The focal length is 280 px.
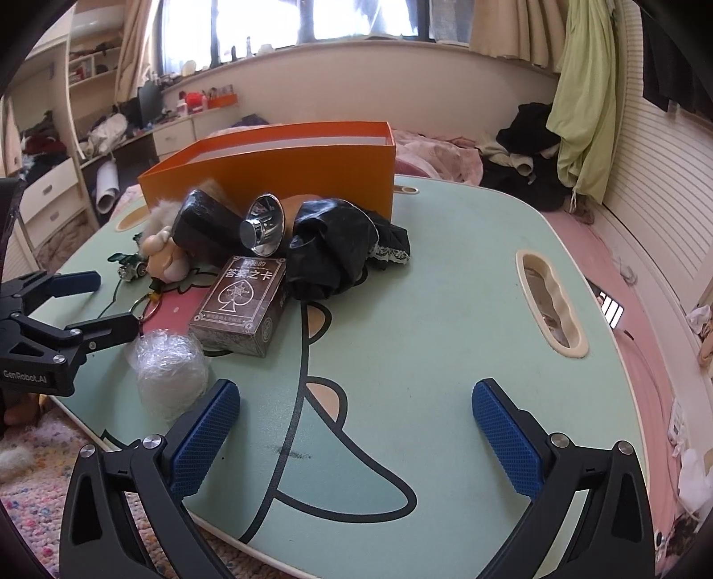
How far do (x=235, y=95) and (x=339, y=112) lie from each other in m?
0.666

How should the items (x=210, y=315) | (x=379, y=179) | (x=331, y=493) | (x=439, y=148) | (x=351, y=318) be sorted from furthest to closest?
(x=439, y=148) → (x=379, y=179) → (x=351, y=318) → (x=210, y=315) → (x=331, y=493)

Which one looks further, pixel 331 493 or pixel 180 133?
pixel 180 133

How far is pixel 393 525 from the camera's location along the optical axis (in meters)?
0.076

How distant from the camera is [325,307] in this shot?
0.154 metres

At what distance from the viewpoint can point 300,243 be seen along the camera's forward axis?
0.134m

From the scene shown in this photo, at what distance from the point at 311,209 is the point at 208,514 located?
0.152m

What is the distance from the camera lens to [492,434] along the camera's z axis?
0.087 metres

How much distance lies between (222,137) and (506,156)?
118.9 centimetres

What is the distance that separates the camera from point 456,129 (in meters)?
1.133

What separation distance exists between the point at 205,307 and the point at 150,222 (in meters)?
0.108

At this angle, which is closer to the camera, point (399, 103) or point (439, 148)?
point (439, 148)

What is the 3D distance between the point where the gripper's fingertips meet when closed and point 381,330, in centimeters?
2.9

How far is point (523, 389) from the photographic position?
0.374ft

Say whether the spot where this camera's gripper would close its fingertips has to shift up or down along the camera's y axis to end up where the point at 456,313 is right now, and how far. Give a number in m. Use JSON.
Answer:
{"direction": "up", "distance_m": 0.030}

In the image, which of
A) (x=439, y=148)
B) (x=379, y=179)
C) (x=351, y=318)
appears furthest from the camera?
(x=439, y=148)

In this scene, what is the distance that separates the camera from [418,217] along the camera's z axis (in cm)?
23.4

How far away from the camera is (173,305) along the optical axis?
154 mm

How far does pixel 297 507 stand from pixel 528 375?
0.125m

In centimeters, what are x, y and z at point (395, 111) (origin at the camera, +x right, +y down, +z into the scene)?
(20.4, -99.0, 115.1)

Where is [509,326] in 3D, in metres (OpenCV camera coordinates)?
(0.091, 0.014, 0.144)

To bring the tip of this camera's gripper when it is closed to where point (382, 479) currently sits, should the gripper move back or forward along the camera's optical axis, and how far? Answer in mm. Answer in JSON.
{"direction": "back", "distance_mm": 39}

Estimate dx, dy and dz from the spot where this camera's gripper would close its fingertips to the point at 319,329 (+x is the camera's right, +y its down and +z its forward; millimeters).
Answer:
(-20, -23, 14)

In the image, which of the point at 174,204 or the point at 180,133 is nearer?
the point at 174,204

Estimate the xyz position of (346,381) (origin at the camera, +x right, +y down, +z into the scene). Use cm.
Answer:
(-0.4, 3.6, 12.2)

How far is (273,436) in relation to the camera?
0.101 m

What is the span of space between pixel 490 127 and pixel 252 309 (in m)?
1.492
